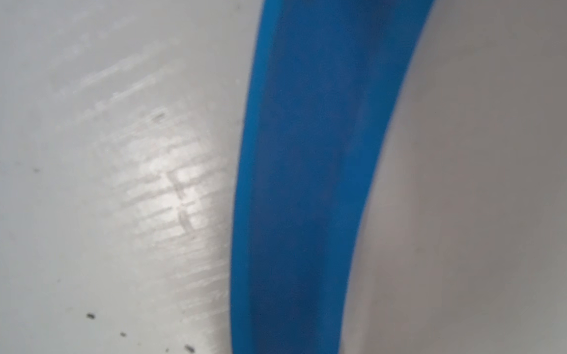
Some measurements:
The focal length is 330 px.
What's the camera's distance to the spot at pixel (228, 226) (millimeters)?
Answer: about 71 mm
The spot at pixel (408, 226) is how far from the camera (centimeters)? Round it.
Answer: about 7 cm
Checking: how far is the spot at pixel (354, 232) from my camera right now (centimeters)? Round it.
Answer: about 7 cm
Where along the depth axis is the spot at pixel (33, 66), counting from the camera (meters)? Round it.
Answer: about 0.06 m
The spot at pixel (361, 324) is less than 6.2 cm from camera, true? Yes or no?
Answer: no
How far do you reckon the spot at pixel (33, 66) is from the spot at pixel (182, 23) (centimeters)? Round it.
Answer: about 3 cm
